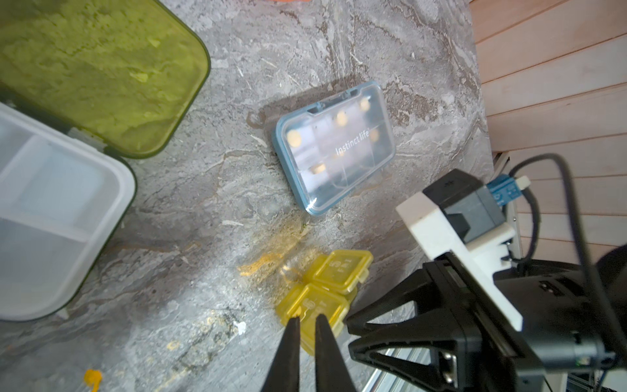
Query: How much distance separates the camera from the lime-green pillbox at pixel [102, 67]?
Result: 4.0 in
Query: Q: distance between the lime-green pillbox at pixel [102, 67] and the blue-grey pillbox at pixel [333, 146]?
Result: 5.1 in
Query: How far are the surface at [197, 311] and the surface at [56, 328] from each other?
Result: 2.3 in
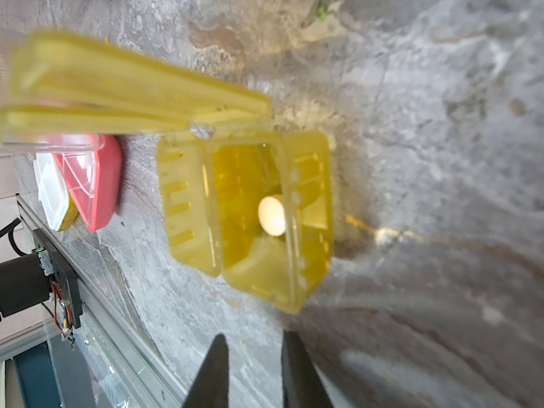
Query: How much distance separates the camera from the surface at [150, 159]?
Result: 6.0 in
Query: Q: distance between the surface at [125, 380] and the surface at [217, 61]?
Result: 11.3 in
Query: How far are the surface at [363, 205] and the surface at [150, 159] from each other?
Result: 4.5 in
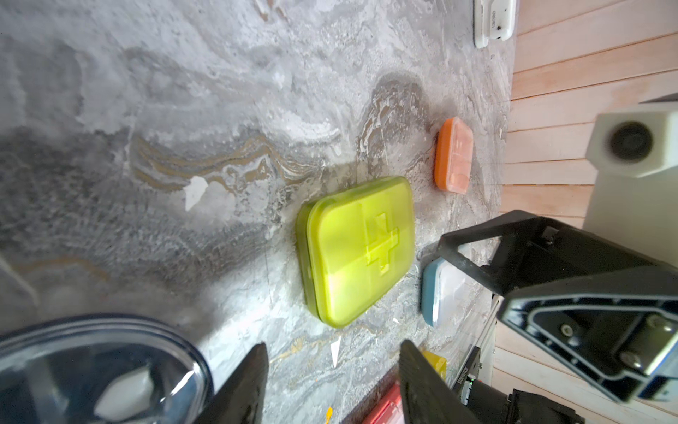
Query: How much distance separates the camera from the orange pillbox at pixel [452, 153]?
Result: 9.2 in
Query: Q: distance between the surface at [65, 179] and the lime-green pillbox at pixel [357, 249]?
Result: 4.5 in
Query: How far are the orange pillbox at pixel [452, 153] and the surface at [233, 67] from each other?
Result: 8.3 in
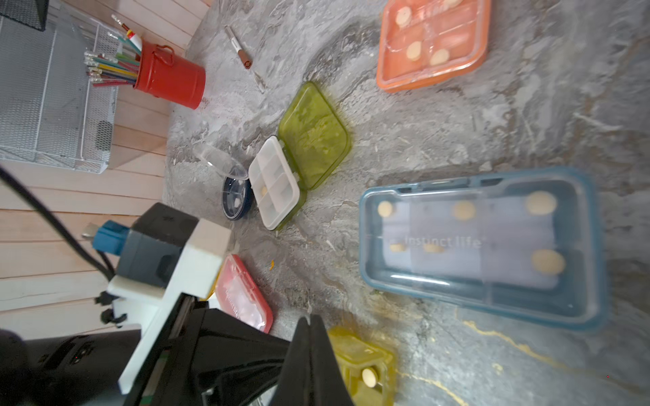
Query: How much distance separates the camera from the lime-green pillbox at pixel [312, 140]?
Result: 9.8 in
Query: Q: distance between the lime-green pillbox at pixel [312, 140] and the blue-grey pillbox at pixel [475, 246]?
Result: 6.8 in
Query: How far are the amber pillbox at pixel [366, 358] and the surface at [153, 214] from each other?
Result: 6.4 in
